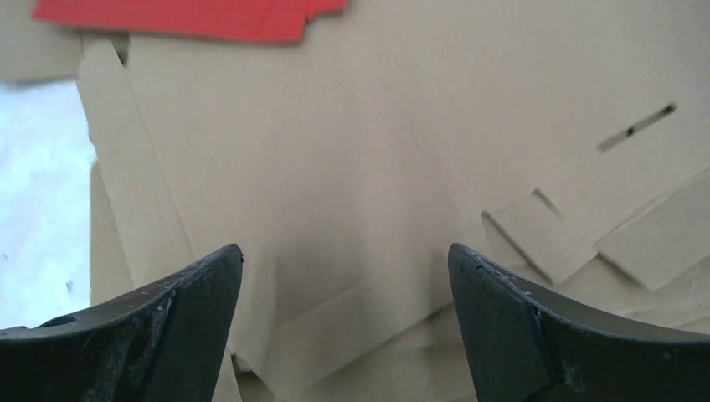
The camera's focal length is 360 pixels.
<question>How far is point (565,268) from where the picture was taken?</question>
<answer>About 15.9 centimetres from the camera.</answer>
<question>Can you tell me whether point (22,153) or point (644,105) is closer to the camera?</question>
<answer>Point (644,105) is nearer the lens.</answer>
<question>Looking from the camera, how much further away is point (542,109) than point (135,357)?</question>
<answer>by 12.0 centimetres</answer>
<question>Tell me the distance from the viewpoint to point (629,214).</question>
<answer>It's about 16.8 centimetres away.</answer>
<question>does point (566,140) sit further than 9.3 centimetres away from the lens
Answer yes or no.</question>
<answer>yes</answer>
